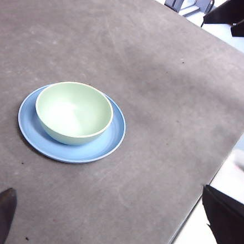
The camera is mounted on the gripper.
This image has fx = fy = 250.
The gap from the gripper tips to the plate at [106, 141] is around 35.8 cm.
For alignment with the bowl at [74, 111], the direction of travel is left.
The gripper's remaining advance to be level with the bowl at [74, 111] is 39.0 cm.
